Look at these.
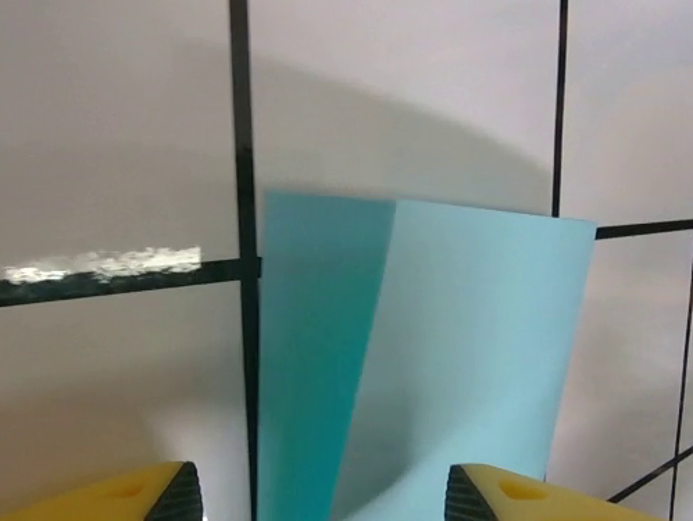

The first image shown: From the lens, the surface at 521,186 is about 15cm away.
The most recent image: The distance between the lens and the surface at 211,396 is 10cm.
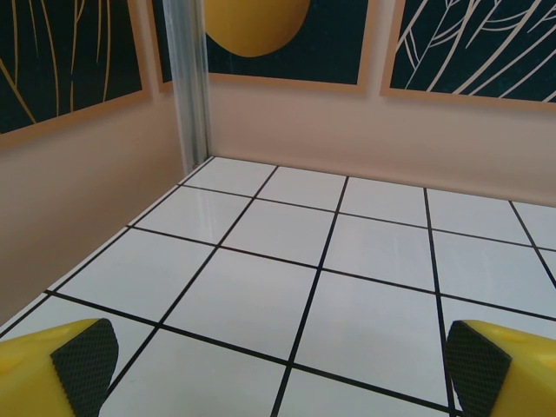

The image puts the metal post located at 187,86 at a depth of 49cm.
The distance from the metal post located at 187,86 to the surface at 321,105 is 19cm.
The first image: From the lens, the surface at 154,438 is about 9cm away.
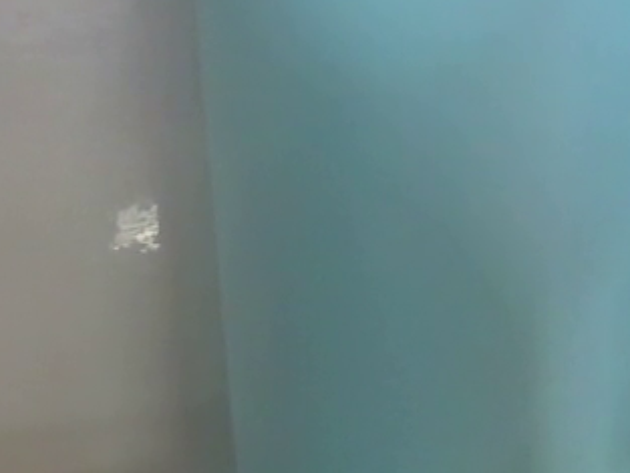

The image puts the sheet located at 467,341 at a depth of 9cm.
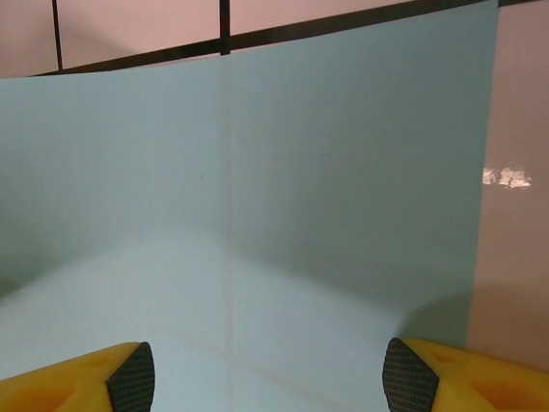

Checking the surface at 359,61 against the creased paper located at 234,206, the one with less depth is the surface at 359,61.
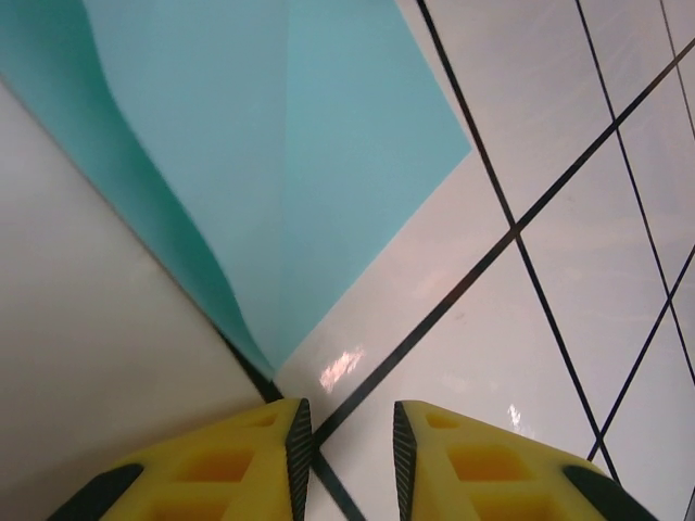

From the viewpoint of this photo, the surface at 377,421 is 11cm away.
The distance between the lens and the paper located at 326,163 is 10cm.
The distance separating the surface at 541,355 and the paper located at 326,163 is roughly 11cm.
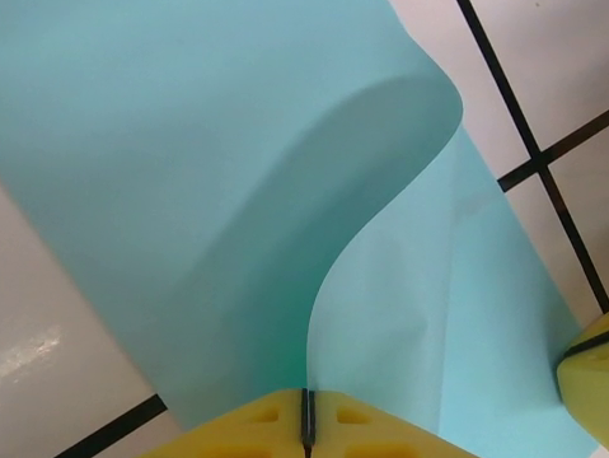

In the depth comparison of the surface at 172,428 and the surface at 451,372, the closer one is the surface at 172,428.
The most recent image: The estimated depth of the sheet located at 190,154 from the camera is 11cm.
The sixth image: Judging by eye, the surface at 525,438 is 13cm from the camera.
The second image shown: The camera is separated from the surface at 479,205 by 41cm.
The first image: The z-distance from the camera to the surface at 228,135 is 10cm.
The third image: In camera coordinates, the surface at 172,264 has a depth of 9cm.
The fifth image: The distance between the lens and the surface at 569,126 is 17cm.
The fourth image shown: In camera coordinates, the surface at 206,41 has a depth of 11cm.
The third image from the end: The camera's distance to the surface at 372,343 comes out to 10cm.
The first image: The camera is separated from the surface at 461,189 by 14cm.
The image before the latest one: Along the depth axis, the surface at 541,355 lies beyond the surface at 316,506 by 6cm.
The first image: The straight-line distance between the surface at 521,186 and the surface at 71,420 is 12cm.
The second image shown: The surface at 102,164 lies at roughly 38cm from the camera.
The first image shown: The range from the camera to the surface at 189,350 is 10cm.
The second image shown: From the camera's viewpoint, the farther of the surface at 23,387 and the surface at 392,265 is the surface at 392,265.
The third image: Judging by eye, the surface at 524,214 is 10cm from the camera.
